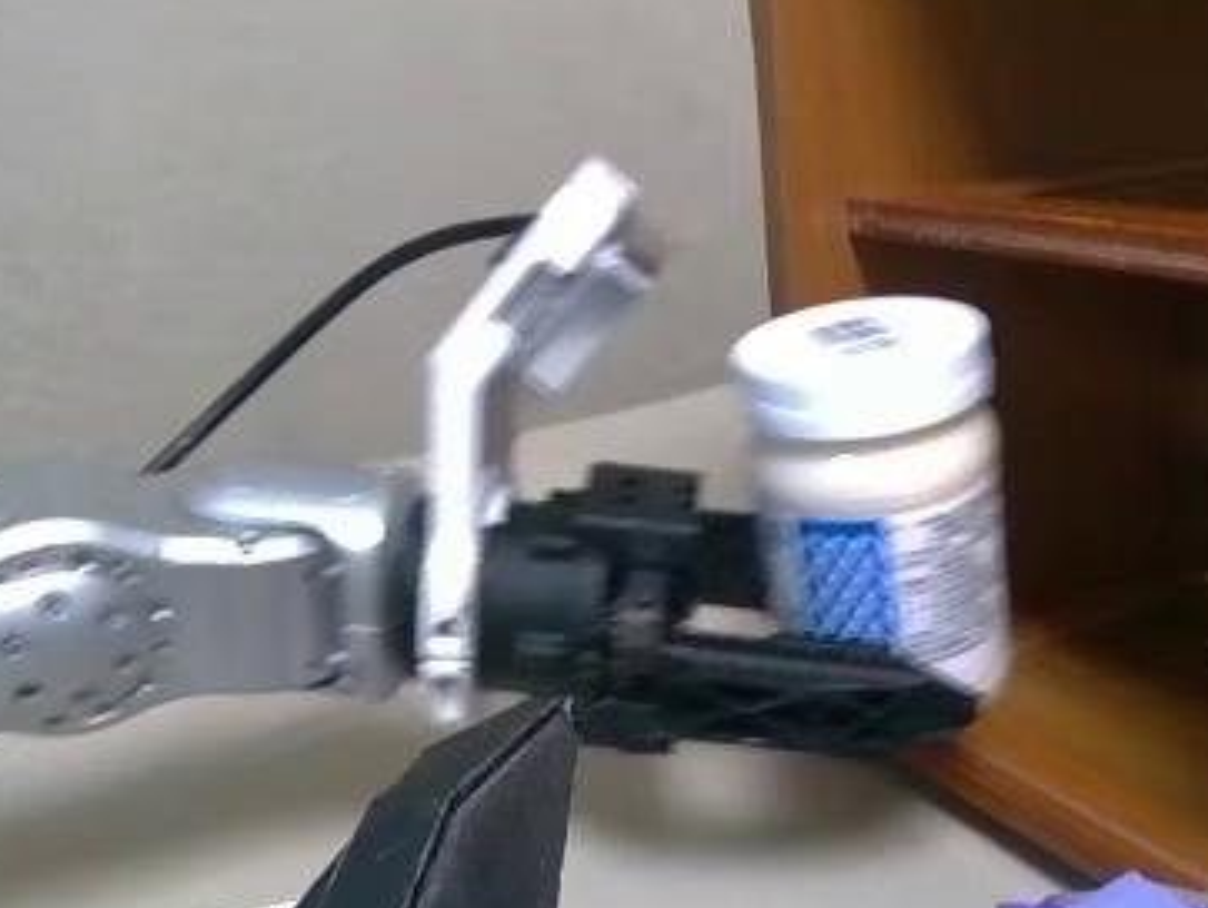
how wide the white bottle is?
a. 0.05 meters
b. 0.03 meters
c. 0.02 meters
a
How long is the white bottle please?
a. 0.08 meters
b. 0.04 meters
a
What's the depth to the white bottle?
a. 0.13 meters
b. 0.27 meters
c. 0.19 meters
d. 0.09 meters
b
